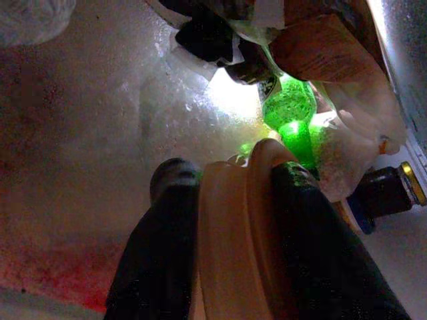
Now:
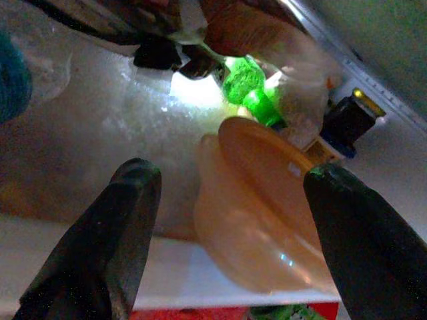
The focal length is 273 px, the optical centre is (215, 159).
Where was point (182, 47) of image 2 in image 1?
[240, 41]
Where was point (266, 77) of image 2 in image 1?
[317, 111]
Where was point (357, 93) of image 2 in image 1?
[406, 168]
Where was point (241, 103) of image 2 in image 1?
[277, 129]
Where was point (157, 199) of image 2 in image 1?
on the gripper
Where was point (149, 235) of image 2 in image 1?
on the gripper
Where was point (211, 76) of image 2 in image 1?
[256, 85]
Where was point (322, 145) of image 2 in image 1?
[344, 209]
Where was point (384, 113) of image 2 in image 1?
[425, 203]
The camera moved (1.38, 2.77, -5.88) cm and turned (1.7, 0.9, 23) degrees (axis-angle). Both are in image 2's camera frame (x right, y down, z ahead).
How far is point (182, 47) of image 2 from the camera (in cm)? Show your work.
In image 1: (240, 41)
Lens distortion: small
Corrected for the turn = (240, 41) rotated by (-1.7, -0.9, -23) degrees = (190, 51)
Shift in x = 190 - 182 = 8 px, too small to triangulate
Estimated depth ≈ 29.8 cm
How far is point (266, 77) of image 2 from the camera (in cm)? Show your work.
In image 1: (317, 111)
Lens distortion: small
Corrected for the turn = (317, 111) rotated by (-1.7, -0.9, -23) degrees = (287, 85)
Shift in x = 287 - 266 = 21 px
Pixels from centre = 287 - 215 = 72 px
Depth = (focal length · move right - pixels from centre · move ahead) / shift = (273 · 1.38 - 72 · (-5.88)) / 21 = (376.74 - (-423.36)) / 21 = 800.1 / 21 = 38.1 cm
